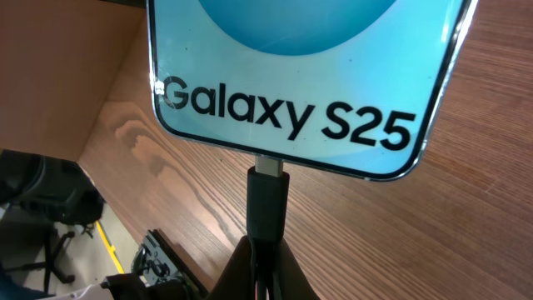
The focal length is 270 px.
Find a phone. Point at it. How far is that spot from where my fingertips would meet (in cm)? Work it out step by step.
Where the fingertips would meet: pixel (263, 248), depth ≈ 9.5 cm
Phone: pixel (298, 82), depth ≈ 6.2 cm
Ahead = object depth − fingertip depth = 6.2 − 9.5 = -3.3 cm
Right of the fingertips ≈ 0.8 cm
Down from the fingertips ≈ -5.0 cm
Straight-line distance = √(ahead² + right² + down²) = √((-3.3)² + 0.8² + (-5.0)²) = 6.0 cm
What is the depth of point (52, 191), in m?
1.63
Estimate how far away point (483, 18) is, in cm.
32.4
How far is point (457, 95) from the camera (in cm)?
32.2
